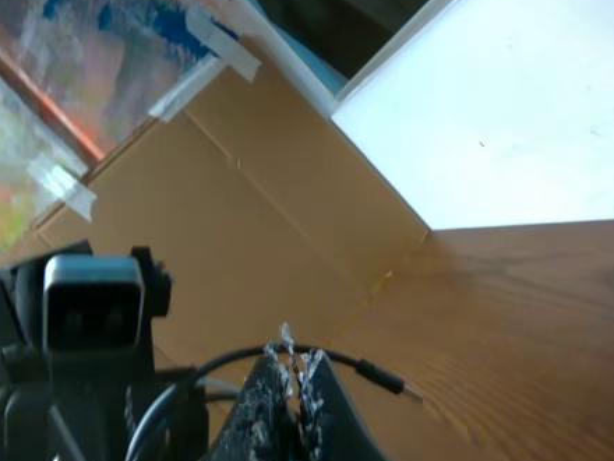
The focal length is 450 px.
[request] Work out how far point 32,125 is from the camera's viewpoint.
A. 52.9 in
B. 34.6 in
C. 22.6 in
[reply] B. 34.6 in
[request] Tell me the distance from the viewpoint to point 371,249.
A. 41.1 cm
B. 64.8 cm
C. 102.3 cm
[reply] C. 102.3 cm
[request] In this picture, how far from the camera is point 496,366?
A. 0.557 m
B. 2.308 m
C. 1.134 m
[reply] A. 0.557 m
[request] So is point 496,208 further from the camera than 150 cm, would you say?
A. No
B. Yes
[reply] A. No
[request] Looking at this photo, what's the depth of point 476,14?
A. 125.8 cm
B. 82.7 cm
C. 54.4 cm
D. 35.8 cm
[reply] C. 54.4 cm
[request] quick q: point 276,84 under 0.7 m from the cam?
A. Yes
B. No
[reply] B. No
